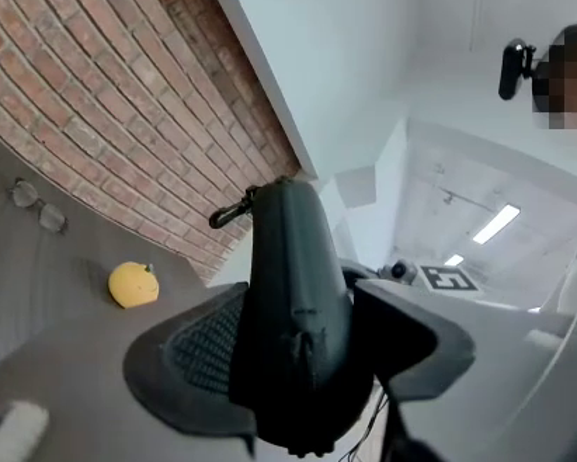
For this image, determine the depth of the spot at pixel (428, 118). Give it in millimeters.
about 1021mm
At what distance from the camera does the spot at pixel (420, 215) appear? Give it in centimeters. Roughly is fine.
about 367cm
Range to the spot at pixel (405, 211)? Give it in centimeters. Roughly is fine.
about 390cm
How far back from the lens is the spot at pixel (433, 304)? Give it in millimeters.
about 79mm
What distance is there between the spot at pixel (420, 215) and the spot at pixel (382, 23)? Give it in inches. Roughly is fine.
about 144in
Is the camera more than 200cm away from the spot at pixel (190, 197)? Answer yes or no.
no
